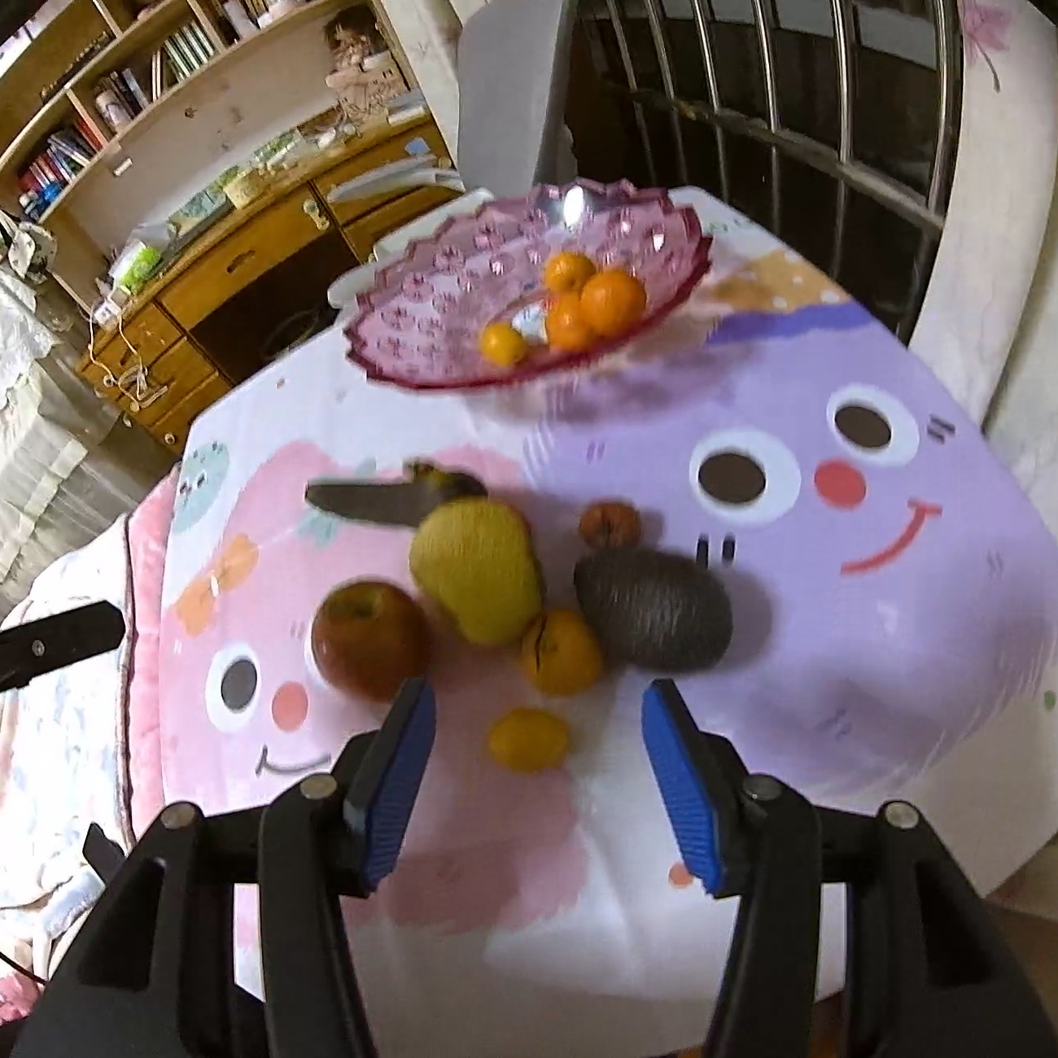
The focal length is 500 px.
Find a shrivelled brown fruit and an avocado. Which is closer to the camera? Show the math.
Shrivelled brown fruit: at (610, 523), depth ≈ 25.4 cm
Avocado: at (656, 611), depth ≈ 20.3 cm
Compare the depths: 20.3 < 25.4
Closer to the camera: avocado
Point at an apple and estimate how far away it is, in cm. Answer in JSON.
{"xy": [371, 637], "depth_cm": 23.4}
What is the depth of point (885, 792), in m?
0.18
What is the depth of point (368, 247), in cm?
101.5
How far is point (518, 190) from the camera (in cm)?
59.2
